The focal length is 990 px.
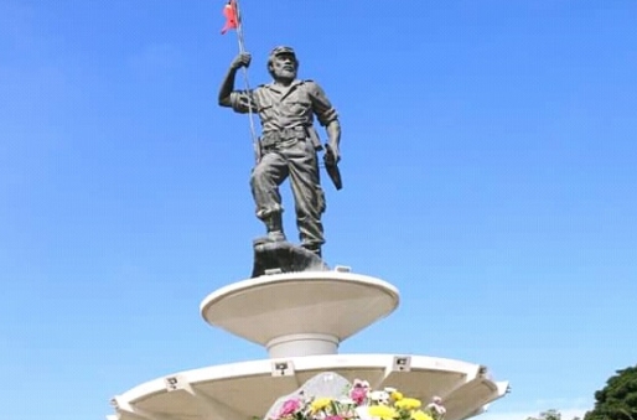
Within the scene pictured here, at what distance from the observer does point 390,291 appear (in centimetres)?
1181

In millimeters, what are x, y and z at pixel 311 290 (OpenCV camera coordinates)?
(-77, 913, 11243)

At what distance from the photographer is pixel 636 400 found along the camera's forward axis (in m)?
33.8

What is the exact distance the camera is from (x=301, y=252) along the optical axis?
11963mm

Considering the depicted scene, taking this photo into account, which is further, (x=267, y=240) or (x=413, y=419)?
(x=267, y=240)

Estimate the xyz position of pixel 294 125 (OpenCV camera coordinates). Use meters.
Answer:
(-0.31, -1.10, 12.92)

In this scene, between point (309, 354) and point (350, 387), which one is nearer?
point (350, 387)

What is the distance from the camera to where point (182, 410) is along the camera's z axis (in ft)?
36.2

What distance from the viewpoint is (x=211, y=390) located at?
10.4 metres

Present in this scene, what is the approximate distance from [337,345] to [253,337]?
1032 mm

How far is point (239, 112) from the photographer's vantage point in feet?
43.6

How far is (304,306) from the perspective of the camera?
11.5m

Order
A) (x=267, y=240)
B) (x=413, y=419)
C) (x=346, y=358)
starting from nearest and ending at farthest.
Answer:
(x=413, y=419) → (x=346, y=358) → (x=267, y=240)

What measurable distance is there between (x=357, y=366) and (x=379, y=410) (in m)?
4.29

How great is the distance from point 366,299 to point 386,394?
5.57 metres

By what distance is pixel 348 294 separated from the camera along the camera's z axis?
37.6 feet

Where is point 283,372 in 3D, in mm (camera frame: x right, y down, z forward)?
(-354, 1626, 9921)

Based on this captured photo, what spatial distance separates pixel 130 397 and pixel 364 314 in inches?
116

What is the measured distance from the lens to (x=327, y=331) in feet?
38.8

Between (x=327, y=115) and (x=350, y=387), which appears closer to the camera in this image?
(x=350, y=387)

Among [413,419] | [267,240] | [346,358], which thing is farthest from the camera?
[267,240]

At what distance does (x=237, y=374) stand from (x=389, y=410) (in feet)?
14.6

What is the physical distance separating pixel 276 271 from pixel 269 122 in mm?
2334
